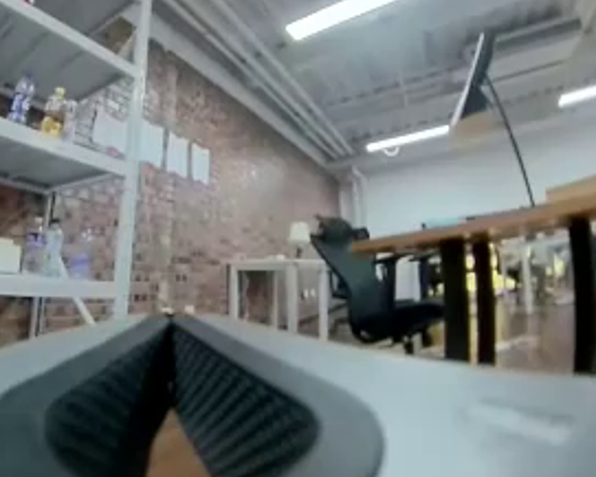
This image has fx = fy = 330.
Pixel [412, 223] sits 490 cm from the camera.
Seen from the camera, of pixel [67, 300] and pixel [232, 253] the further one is pixel [232, 253].
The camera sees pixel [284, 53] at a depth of 298 cm.
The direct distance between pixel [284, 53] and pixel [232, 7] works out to 83 cm.
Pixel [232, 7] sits 224 cm from the camera.
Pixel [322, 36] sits 294 cm from the camera.
